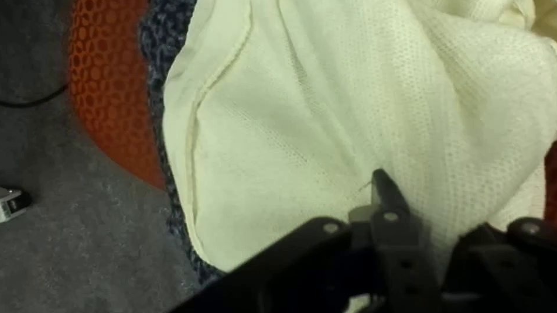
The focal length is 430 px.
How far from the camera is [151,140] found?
45.2 cm

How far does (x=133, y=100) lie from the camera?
1.478 feet

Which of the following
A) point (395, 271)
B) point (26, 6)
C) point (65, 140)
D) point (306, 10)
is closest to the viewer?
point (395, 271)

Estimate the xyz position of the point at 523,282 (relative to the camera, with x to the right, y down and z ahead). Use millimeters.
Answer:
(52, 27, 88)

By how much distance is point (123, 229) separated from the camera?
3.668ft

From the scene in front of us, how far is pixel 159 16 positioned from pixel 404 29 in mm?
232

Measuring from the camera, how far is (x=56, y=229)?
1.137 meters

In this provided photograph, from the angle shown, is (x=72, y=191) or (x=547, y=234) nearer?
(x=547, y=234)

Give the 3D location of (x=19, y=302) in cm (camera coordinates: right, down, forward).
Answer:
(-67.7, 38.4, 121.5)

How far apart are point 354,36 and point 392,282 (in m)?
0.113

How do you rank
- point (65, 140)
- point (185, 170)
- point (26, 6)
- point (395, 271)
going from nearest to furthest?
point (395, 271) < point (185, 170) < point (26, 6) < point (65, 140)

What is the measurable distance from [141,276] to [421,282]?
1.161m

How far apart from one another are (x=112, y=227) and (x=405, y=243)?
1.114 metres

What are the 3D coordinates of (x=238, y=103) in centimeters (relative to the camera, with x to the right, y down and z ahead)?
(-2.0, -2.8, 22.3)

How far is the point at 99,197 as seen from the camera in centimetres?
109.8

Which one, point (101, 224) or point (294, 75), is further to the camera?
point (101, 224)

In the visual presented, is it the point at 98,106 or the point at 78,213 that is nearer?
the point at 98,106

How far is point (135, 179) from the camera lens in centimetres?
107.4

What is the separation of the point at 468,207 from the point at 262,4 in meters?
0.137

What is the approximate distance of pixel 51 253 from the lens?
1160 millimetres

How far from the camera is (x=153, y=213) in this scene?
1098 mm

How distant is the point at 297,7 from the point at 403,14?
0.175ft

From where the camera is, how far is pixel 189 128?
23.8 cm
